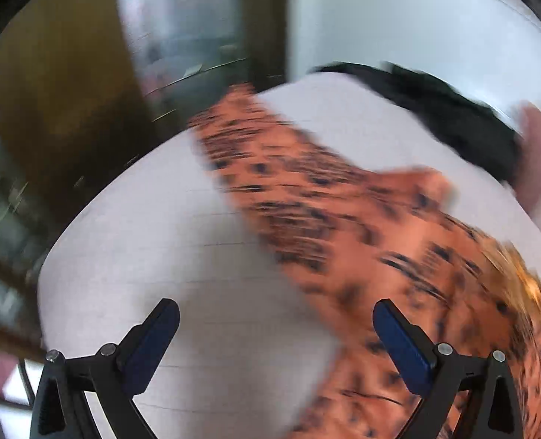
Input: Work out how far the surface at column 277, row 334 is from the camera's viewpoint.
[A] 6.8 in
[B] 1.7 in
[C] 3.4 in
[D] 13.8 in
Output: A
Input: What depth would a depth sensor at the camera report for the black garment located at column 443, row 106?
[A] 57.6 in
[B] 12.2 in
[C] 26.5 in
Output: B
Input: From where the camera sits, does the surface at column 164, row 190 lie nearer than the white lined table located at column 186, row 240?
[A] No
[B] Yes
Output: A
Input: Could you tell me how far apart the black garment located at column 443, row 106 and the surface at column 202, row 181 really are?
[A] 18.1 in
[B] 8.9 in
[C] 4.4 in
[D] 2.1 in
Output: A
Input: Depth estimate for the surface at column 118, row 253, please.
[A] 4.7 in
[B] 8.5 in
Output: B
Input: Depth reading at the surface at column 202, row 181?
[A] 6.3 in
[B] 10.9 in
[C] 2.1 in
[D] 3.6 in
Output: B
Input: how far away is the surface at column 179, row 225 from the camera in this shot
[A] 9.4 in
[B] 13.3 in
[C] 6.6 in
[D] 4.7 in
Output: A
